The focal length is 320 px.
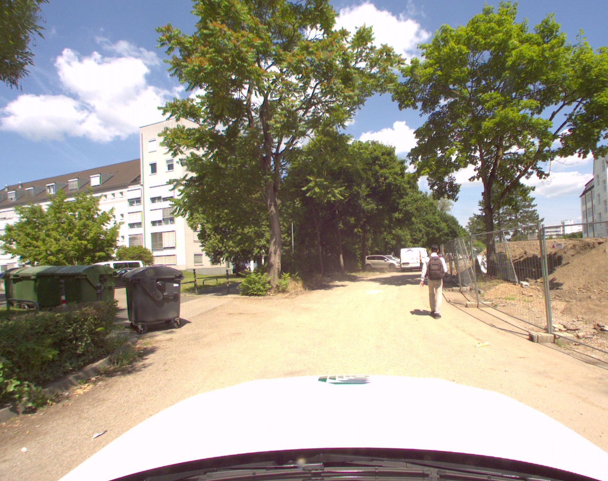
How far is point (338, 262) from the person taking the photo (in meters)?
26.2

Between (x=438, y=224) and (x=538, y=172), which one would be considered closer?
(x=538, y=172)

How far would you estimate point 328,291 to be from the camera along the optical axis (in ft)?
45.1

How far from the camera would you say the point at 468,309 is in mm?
7931

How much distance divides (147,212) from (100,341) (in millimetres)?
44472

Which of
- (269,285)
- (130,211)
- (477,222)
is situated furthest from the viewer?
(477,222)

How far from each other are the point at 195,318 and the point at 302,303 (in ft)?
11.2

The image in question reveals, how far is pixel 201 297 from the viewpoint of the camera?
13.7 metres

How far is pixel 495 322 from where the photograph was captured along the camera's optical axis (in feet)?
20.9

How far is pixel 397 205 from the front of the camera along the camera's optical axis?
987 inches

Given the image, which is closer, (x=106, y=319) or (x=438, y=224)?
(x=106, y=319)

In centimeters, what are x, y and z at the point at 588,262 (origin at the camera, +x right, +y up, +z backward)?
(1105, -84, -1102)

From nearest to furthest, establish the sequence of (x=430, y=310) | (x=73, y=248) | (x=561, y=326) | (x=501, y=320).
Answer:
1. (x=561, y=326)
2. (x=501, y=320)
3. (x=430, y=310)
4. (x=73, y=248)

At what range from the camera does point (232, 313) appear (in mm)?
9520

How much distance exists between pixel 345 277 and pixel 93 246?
23882mm

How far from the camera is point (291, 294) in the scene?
1260cm

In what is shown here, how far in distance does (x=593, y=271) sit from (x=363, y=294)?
8534 mm

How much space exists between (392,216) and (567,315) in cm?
1865

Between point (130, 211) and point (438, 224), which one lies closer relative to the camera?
point (130, 211)

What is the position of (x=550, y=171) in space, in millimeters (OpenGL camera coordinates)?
(10678, 2967, -12643)

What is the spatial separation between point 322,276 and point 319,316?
10.2 meters

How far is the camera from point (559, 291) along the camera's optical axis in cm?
991

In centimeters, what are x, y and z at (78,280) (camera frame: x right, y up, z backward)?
(-617, -112, -952)
